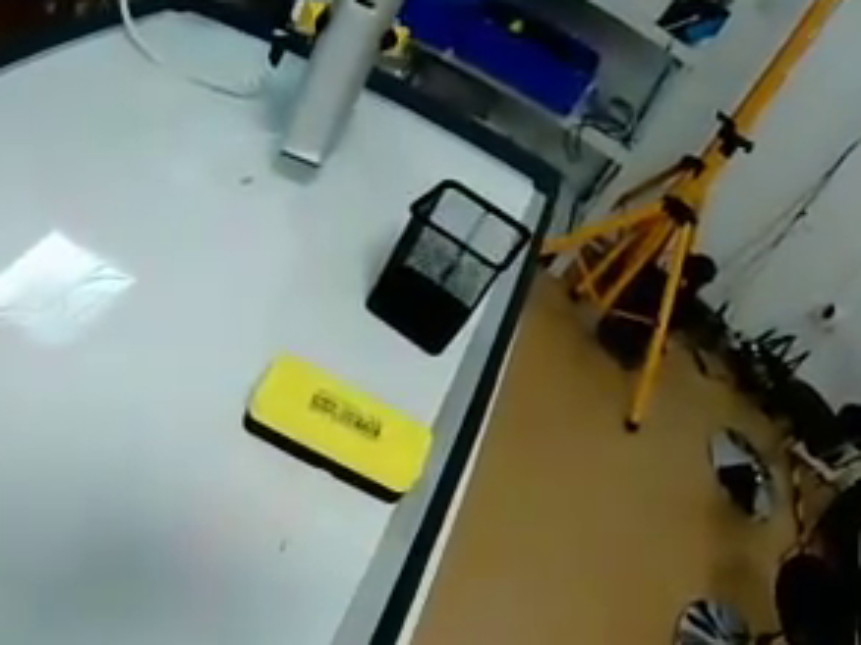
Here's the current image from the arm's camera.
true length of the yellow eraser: 107 millimeters.
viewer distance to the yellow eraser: 366 millimeters.
